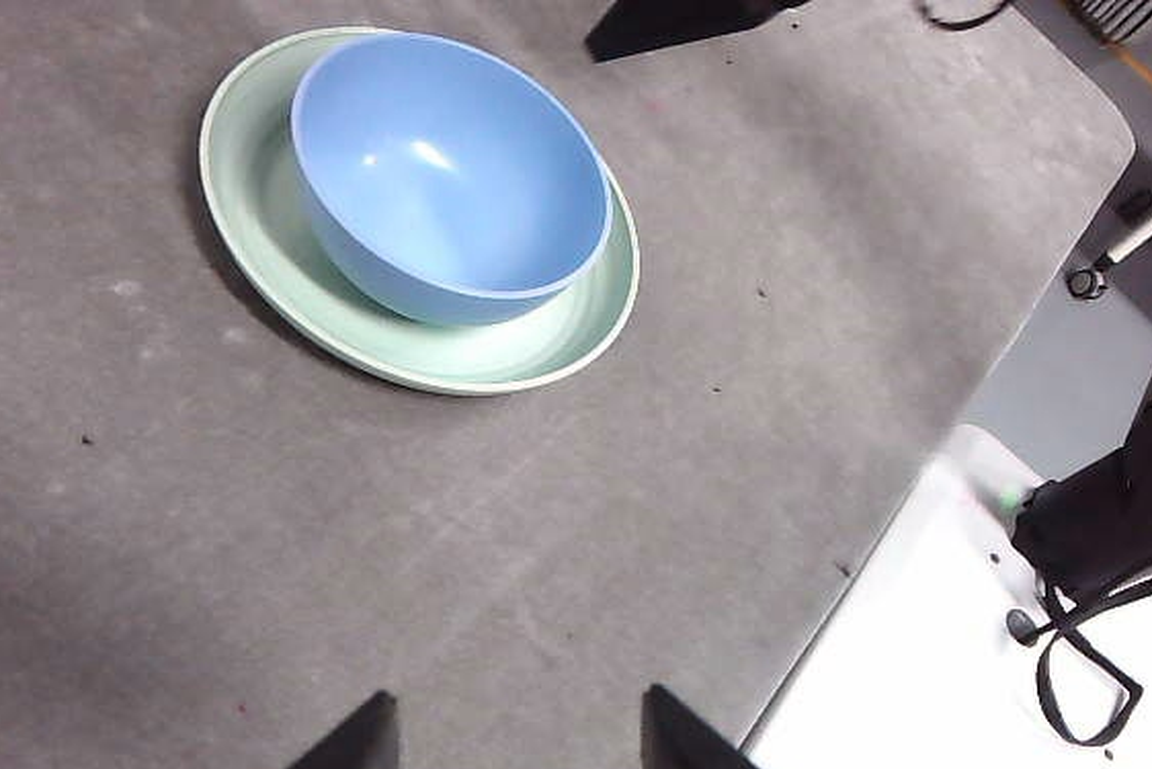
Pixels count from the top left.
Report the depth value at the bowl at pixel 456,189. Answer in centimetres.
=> ~44.8 centimetres.
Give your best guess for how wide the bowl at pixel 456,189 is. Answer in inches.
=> ~5.3 inches.
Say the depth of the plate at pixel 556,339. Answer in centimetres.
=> ~43.0 centimetres.
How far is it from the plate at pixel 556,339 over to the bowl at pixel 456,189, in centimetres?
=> ~9.0 centimetres.
